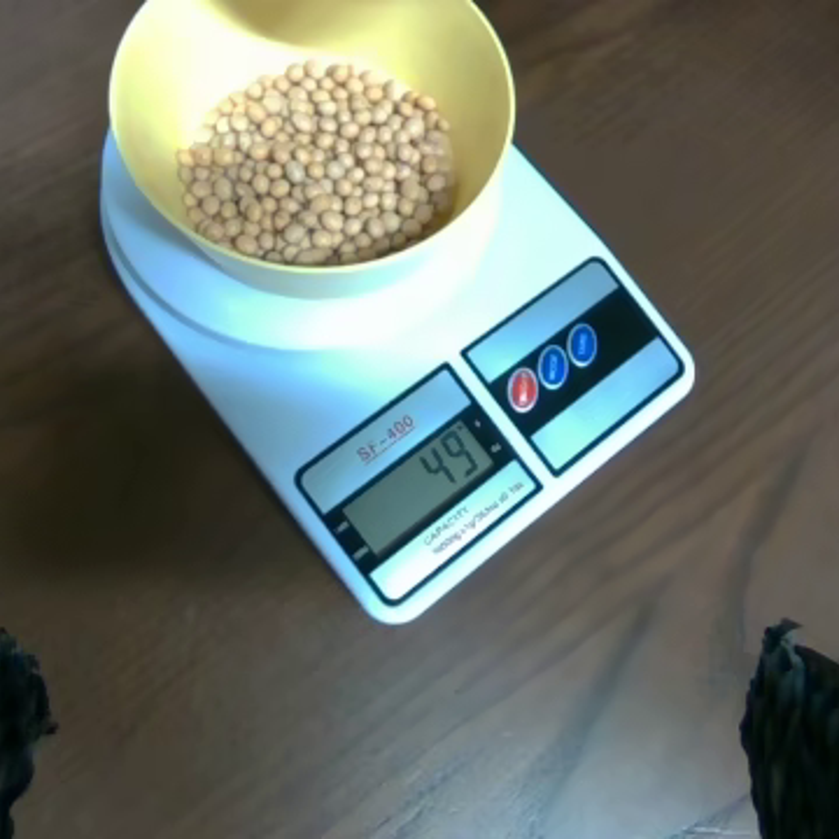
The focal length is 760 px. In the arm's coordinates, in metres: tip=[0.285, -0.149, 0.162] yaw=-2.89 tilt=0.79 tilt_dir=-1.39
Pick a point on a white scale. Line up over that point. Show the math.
White scale: at (425, 399)
Where the gripper would land: (365, 683)
Error right in the picture ~ 0.019 m
Error up in the picture ~ 0.093 m
Picture right, in the arm's axes = (cos(yaw), sin(yaw)) = (cos(-2.89), sin(-2.89)) = (-0.969, -0.249)
Picture up, in the arm's axes = (-sin(yaw), cos(yaw)) = (0.249, -0.969)
Move = error right * picture right + error up * picture up = 0.019 * (-0.969, -0.249) + 0.093 * (0.249, -0.969) = (0.005, -0.095) m
Target = tip + move = (0.285, -0.149) + (0.005, -0.095) = (0.290, -0.244) m
Distance to move = sqrt(0.005**2 + (-0.095)**2) = 0.095 m
Lined up to begin with (within 0.02 m)? 0.095 >= 0.02, so no
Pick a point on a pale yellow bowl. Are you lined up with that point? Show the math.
Pale yellow bowl: at (201, 45)
Where the gripper would land: (365, 683)
Error right in the picture ~ -0.059 m
Error up in the picture ~ 0.196 m
Picture right, in the arm's axes = (cos(yaw), sin(yaw)) = (cos(-2.89), sin(-2.89)) = (-0.969, -0.249)
Picture up, in the arm's axes = (-sin(yaw), cos(yaw)) = (0.249, -0.969)
Move = error right * picture right + error up * picture up = -0.059 * (-0.969, -0.249) + 0.196 * (0.249, -0.969) = (0.106, -0.175) m
Target = tip + move = (0.285, -0.149) + (0.106, -0.175) = (0.391, -0.324) m
Distance to move = sqrt(0.106**2 + (-0.175)**2) = 0.205 m
Lined up (within 0.02 m)? 0.205 >= 0.02, so no
